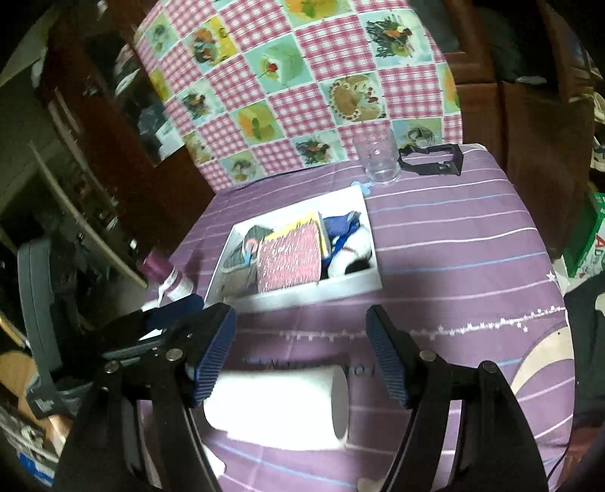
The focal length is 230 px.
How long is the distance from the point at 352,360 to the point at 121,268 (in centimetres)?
238.9

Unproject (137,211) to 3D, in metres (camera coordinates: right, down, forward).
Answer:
(-0.931, -0.218, 1.082)

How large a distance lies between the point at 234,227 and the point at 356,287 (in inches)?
11.83

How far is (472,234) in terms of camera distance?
258 millimetres

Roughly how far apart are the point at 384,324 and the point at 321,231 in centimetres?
20.7

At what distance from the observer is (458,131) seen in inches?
15.16

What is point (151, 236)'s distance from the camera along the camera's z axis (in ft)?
4.106

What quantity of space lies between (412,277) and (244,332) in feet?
0.806

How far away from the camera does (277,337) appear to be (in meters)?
0.291

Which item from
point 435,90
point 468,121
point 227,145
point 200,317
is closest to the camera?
point 200,317

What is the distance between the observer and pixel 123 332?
144 mm

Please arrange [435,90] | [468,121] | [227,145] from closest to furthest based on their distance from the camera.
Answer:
[435,90]
[468,121]
[227,145]

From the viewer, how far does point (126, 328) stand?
0.490ft

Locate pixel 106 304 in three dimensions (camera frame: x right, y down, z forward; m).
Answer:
(-2.444, 0.696, 2.129)

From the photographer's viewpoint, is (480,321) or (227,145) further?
(227,145)

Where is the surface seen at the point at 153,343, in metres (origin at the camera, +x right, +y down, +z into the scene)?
(-0.086, 0.055, 0.110)

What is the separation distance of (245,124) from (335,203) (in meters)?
0.329

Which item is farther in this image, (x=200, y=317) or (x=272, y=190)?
(x=272, y=190)

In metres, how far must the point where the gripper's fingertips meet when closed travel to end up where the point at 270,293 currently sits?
0.173

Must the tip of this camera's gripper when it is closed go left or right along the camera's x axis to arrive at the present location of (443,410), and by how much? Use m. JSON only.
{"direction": "right", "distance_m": 0.041}

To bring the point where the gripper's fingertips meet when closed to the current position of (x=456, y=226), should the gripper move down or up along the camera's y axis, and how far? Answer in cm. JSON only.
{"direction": "up", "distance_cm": 7.0}

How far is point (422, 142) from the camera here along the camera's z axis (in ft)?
1.458

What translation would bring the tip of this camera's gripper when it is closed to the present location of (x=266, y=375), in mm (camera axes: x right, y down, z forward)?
(-34, 88, 76)

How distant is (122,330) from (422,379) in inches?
8.26

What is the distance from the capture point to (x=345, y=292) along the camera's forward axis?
0.927 ft

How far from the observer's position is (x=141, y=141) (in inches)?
27.57

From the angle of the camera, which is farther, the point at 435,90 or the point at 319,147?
the point at 319,147
